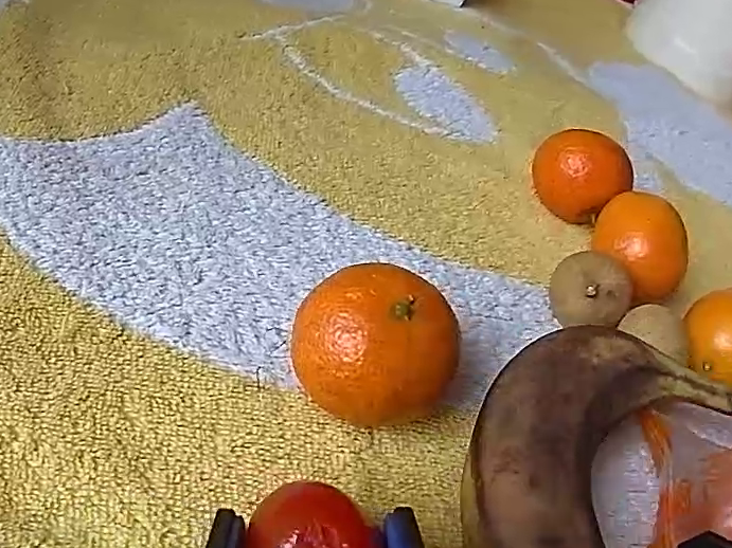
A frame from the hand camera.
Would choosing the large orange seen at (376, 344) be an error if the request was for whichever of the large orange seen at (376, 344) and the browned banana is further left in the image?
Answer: no
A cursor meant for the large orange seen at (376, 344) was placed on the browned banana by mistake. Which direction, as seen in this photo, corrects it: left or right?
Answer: left
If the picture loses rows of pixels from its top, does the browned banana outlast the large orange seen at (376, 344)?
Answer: yes
